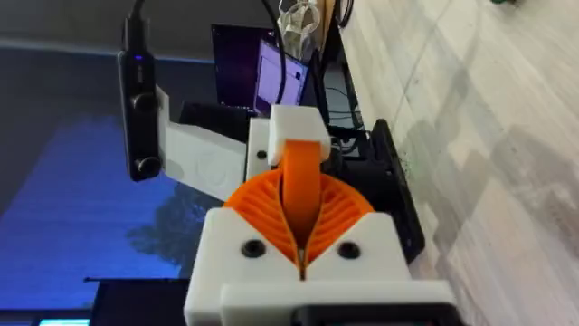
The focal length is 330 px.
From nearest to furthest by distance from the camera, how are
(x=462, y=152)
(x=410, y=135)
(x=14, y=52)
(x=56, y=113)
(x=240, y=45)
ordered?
(x=462, y=152) → (x=410, y=135) → (x=240, y=45) → (x=56, y=113) → (x=14, y=52)

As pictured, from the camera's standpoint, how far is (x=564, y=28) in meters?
0.207

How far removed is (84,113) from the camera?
2.482 meters

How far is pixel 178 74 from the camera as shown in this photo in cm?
296.5

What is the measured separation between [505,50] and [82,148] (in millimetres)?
2637

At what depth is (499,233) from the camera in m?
0.251

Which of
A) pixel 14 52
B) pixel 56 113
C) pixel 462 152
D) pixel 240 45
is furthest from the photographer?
pixel 14 52

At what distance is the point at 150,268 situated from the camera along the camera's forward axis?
1985mm

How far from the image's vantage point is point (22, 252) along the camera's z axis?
74.81 inches

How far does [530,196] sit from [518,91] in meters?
0.075

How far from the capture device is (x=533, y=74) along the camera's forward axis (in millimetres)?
228

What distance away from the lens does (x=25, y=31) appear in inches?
102.42

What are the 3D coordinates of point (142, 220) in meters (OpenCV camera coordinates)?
(-0.972, 0.404, 2.131)

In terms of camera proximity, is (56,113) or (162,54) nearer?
(56,113)

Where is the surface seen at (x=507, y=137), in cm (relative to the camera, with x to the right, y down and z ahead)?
(16.0, -1.5, 24.9)

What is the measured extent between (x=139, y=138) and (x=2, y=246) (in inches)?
89.66

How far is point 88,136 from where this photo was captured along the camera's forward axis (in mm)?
2384

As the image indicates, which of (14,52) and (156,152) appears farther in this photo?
(14,52)

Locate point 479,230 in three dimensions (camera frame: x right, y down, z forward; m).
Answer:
(0.153, 0.060, 0.272)

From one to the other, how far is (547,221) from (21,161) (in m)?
2.784

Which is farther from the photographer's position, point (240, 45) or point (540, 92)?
point (240, 45)

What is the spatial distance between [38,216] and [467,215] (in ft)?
8.034

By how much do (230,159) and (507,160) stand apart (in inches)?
8.59
